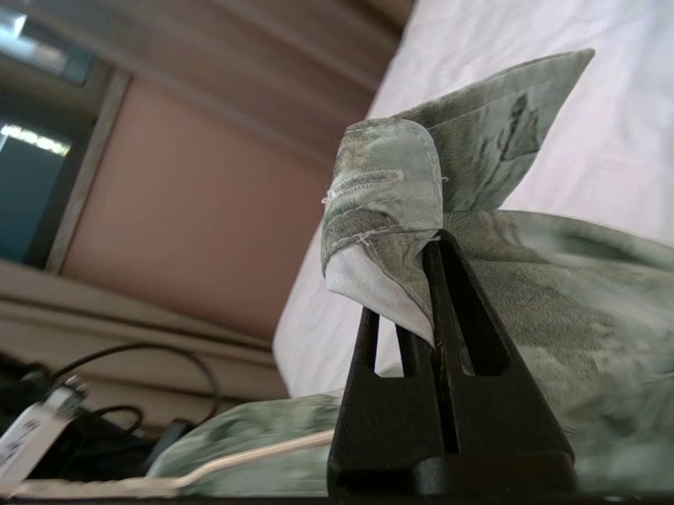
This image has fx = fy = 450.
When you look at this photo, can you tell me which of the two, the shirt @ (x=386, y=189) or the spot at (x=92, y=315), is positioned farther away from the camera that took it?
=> spot at (x=92, y=315)
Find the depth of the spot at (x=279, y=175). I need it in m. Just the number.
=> 1.610
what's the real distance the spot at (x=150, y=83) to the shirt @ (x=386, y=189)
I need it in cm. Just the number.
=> 152.4
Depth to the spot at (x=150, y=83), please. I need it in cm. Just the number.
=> 143.7
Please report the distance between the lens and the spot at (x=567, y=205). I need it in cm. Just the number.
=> 42.3
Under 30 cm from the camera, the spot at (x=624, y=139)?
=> no
